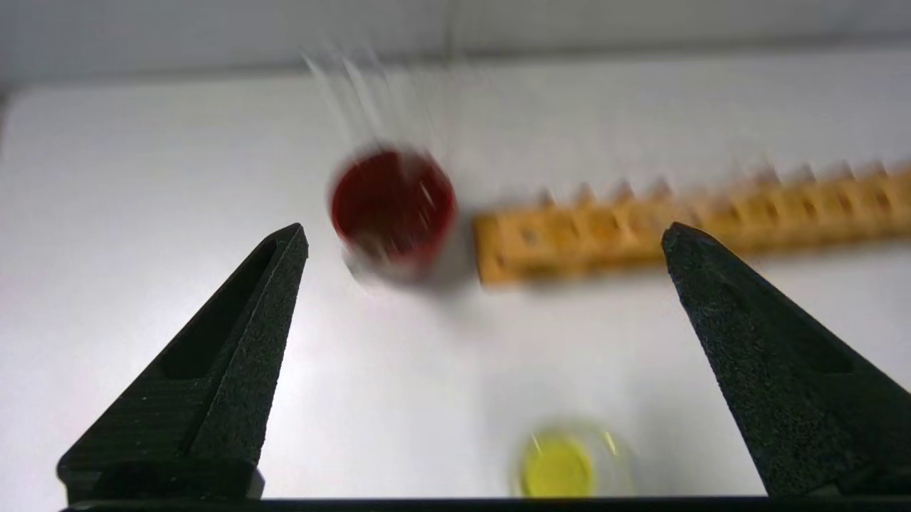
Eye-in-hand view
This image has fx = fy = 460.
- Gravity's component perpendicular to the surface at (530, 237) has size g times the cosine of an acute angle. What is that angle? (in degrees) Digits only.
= 3
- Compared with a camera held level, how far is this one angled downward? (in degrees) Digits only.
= 74
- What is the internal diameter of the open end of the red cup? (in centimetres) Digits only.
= 7.2
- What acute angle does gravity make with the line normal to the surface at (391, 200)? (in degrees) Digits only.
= 59
